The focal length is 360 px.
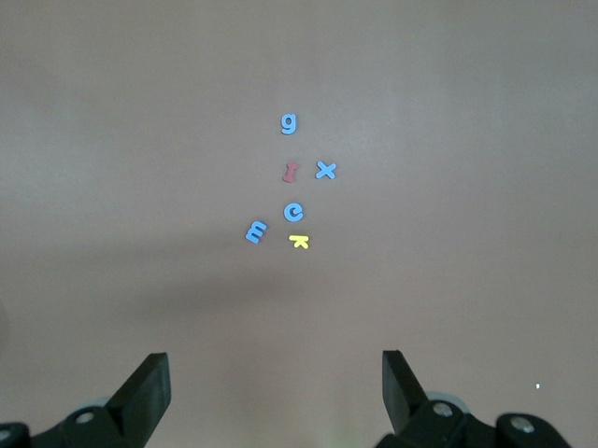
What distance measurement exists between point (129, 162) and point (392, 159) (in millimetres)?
448

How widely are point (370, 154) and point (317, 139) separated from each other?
94mm

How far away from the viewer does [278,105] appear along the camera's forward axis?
1.971ft

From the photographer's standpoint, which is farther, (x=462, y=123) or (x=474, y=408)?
(x=474, y=408)

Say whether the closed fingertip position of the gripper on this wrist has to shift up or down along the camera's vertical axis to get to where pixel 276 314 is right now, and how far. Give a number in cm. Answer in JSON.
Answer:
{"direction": "down", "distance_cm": 10.0}

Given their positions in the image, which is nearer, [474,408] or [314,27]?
[314,27]

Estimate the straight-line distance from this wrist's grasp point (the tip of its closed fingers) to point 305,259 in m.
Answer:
0.474

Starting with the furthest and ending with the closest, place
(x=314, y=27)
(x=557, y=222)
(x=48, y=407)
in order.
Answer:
(x=48, y=407) > (x=557, y=222) > (x=314, y=27)

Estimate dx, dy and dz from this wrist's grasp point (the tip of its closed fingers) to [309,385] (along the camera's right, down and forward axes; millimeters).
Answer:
(27, 239, 506)

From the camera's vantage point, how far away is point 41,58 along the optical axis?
58.8 cm

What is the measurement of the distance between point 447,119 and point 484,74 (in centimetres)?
9.5

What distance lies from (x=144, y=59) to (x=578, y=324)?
35.23 inches

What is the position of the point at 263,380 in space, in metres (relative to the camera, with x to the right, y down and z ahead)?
(-0.069, 0.287, 0.668)

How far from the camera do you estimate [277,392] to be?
0.672 meters

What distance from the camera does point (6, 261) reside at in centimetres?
63.4

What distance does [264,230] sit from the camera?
630 mm

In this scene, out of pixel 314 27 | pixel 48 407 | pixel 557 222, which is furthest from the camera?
pixel 48 407

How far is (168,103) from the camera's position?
23.58 inches

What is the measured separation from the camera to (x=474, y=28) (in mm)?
585

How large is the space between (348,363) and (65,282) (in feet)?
1.738

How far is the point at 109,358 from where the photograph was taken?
2.166 ft

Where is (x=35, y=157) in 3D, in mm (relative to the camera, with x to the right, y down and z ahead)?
(-451, -116, 610)

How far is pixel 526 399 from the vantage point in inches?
26.67

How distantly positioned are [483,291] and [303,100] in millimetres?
464

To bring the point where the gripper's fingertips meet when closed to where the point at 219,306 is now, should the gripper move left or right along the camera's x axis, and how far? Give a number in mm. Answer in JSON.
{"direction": "left", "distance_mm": 136}

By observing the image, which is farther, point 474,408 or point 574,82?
point 474,408

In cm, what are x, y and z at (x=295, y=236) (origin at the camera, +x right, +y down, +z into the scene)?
(-0.9, 1.9, 62.8)
